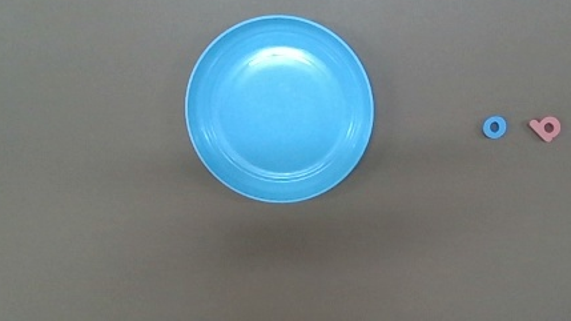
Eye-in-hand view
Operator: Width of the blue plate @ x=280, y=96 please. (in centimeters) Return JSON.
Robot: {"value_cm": 19.6}
